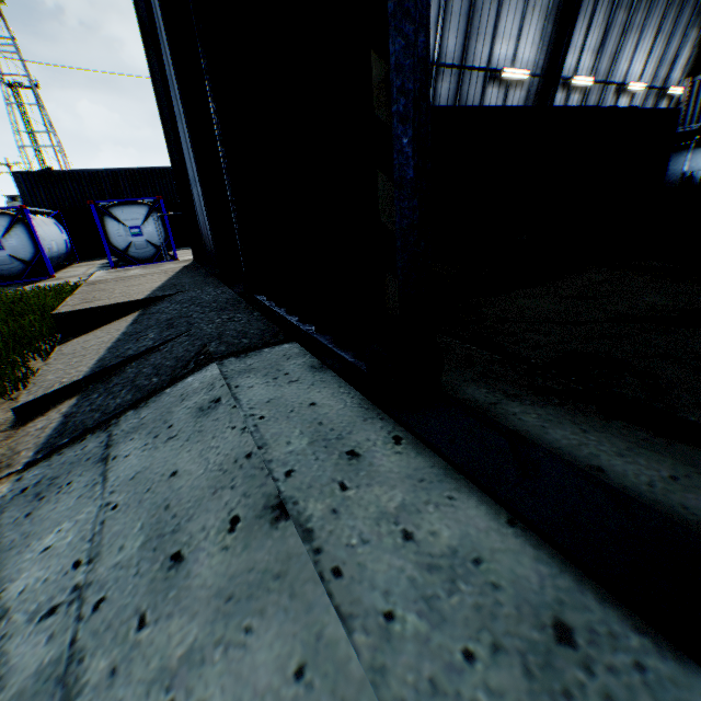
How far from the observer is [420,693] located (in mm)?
1048

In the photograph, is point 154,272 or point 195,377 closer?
point 195,377

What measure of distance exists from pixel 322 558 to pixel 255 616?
319mm

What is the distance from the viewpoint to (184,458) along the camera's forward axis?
2.40 m

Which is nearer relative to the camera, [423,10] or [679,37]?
[423,10]

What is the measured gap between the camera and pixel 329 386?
290 cm

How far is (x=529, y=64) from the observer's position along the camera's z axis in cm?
1559

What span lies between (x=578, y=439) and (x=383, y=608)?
1477 mm

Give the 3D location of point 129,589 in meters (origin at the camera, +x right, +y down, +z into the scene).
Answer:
(-1.06, 1.15, 1.68)

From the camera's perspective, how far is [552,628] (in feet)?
3.85

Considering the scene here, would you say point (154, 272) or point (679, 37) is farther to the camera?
point (679, 37)

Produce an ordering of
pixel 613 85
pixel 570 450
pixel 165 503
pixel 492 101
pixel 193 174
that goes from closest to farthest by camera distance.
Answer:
pixel 570 450, pixel 165 503, pixel 193 174, pixel 492 101, pixel 613 85

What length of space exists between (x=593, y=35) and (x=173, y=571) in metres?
24.9

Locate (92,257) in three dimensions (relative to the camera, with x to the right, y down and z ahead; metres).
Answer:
(-17.86, -6.41, 24.27)

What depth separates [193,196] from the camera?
1123 centimetres

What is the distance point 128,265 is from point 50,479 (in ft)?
56.1

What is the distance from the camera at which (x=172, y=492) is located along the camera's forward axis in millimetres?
2154

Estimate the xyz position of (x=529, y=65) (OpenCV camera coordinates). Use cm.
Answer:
(798, -1272, 1562)

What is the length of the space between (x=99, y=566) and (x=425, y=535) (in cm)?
174

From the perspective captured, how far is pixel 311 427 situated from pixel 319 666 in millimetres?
1326

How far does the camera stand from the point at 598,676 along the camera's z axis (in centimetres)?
105

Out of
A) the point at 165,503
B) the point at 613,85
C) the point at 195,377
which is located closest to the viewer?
the point at 165,503

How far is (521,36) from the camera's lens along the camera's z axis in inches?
581
